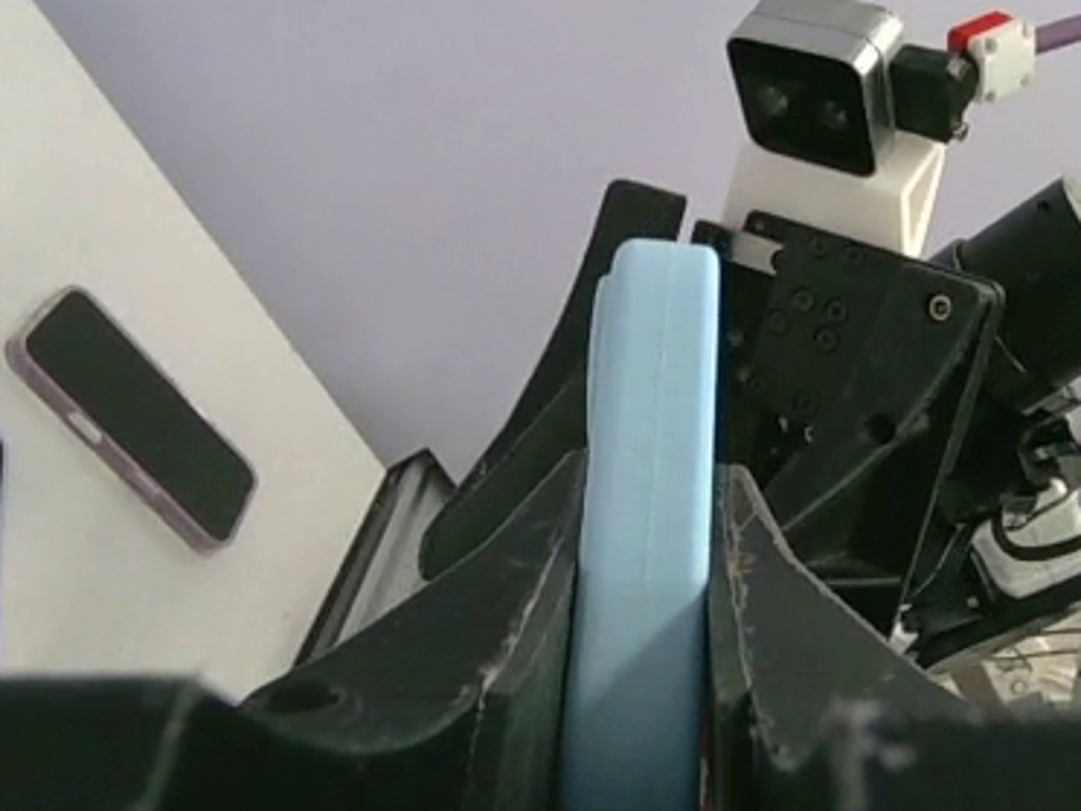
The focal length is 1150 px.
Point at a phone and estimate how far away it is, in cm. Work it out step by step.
Pixel: (82, 367)
Opposite edges: (35, 314), (238, 527)
Span in the image = √((238 - 35)² + (527 - 314)²) = 294 px
Real span ≈ 15.1 cm
Depth = focal length × real span / span in the image = 1150 × 15.1 / 294 = 59.1 cm
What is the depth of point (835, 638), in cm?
8.8
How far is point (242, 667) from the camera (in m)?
0.591
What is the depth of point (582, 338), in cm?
30.5
